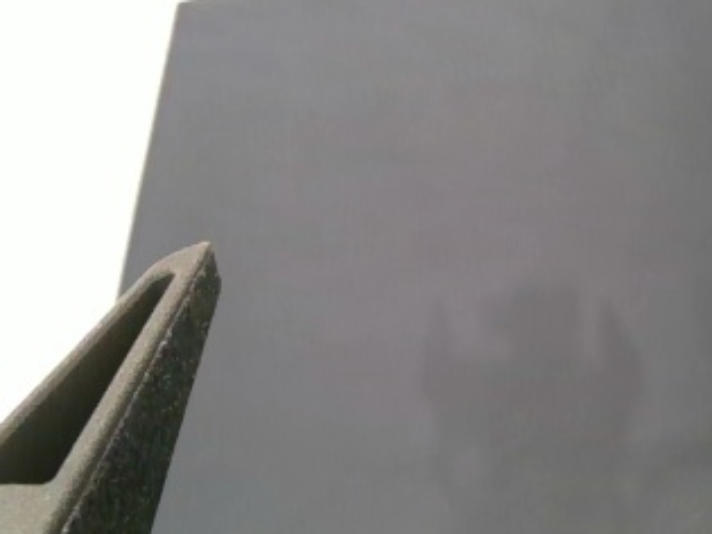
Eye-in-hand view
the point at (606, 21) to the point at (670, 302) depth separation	4.4 in
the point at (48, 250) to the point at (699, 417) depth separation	7.2 in
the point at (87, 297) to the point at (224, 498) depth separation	3.7 in
